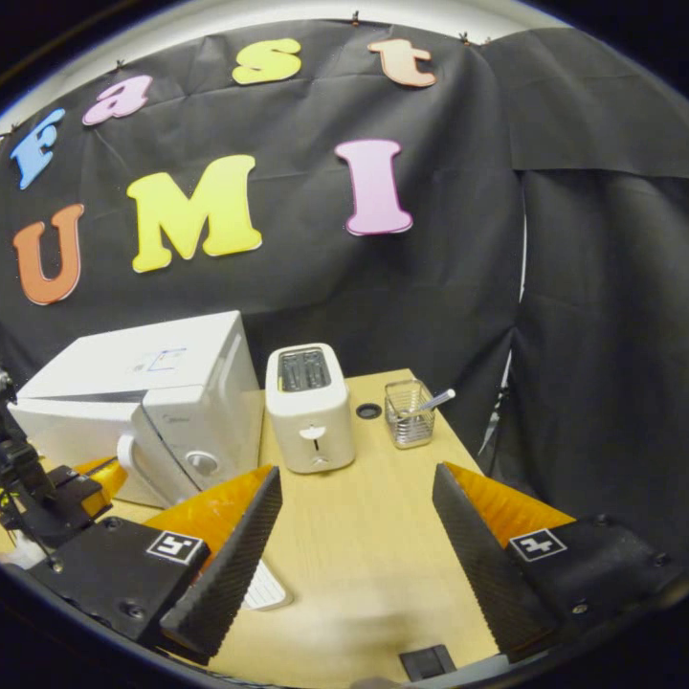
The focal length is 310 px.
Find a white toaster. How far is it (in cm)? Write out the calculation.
Position in the image: (305, 381)
Edges: (267, 413), (348, 404)
Apparent size = √((348 − 267)² + (413 − 404)²) = 81 px
True size ≈ 12.2 cm
Distance from the camera = focal length × true size ÷ apparent size = 310 × 12.2 ÷ 81 = 46.7 cm
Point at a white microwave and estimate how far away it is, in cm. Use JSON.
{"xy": [147, 398], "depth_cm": 31.0}
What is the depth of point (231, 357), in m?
0.47
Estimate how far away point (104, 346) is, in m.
0.46
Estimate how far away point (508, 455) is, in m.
1.05
